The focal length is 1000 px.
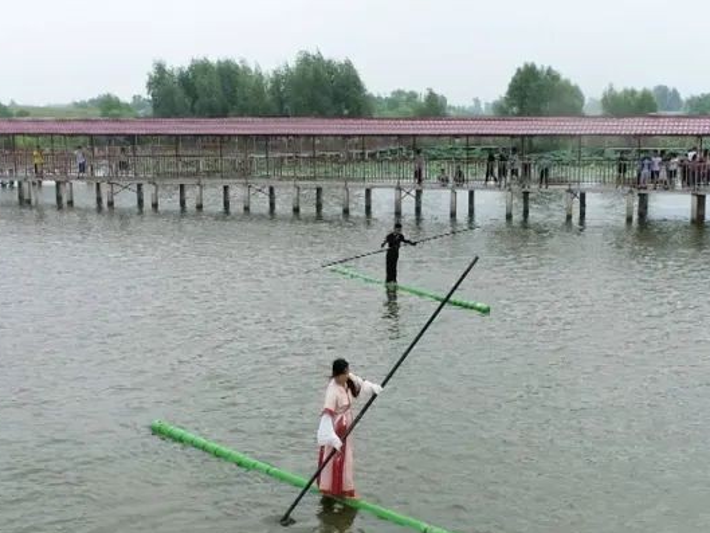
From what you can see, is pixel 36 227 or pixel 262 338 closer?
pixel 262 338

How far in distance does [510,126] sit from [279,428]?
2700 cm

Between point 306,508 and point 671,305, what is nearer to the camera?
point 306,508

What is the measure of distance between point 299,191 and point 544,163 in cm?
1346

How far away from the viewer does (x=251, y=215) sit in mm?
43022

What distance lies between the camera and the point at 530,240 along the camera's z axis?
113 feet

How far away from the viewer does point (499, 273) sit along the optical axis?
90.4 ft

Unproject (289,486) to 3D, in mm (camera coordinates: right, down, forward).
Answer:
(-813, 2728, 12284)

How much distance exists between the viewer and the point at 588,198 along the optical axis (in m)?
55.0

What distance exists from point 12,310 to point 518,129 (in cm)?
2260

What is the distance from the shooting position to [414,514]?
11432 mm

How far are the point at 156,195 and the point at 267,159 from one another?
5.83m

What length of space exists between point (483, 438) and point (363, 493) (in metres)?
2.61

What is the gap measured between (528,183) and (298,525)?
30.0 meters

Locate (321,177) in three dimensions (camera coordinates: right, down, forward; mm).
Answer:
(-1405, -3732, 42272)

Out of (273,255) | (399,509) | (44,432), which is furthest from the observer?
(273,255)

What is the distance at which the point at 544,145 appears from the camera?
5796cm

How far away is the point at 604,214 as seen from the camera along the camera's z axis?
44.1m

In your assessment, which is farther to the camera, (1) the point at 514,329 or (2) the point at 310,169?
(2) the point at 310,169

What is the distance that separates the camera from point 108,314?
2184 cm

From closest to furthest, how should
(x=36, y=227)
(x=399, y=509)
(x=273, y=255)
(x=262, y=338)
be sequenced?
(x=399, y=509) → (x=262, y=338) → (x=273, y=255) → (x=36, y=227)

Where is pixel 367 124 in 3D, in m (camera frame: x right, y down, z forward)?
(0.51, -5.86, 41.29)

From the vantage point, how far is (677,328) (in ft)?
66.9
